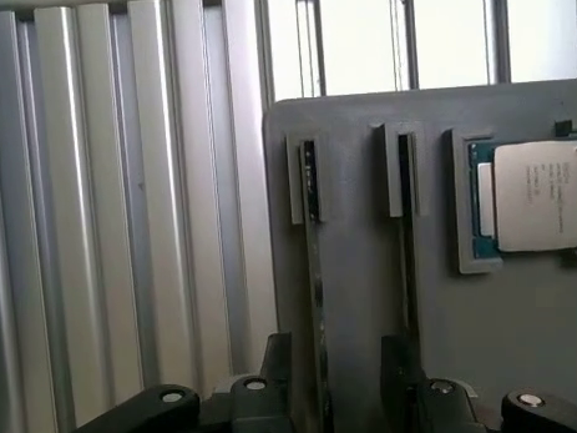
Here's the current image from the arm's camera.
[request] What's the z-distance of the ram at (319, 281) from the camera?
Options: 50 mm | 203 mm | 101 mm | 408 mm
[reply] 203 mm
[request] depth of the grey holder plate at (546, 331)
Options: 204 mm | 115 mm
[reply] 204 mm
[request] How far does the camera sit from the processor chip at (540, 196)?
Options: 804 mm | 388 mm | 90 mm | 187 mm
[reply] 187 mm
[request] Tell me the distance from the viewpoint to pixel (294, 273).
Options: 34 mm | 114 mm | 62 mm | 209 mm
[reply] 209 mm
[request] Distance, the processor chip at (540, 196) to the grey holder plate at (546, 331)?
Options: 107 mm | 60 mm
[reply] 60 mm
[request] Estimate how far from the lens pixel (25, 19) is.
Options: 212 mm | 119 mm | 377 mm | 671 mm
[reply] 212 mm
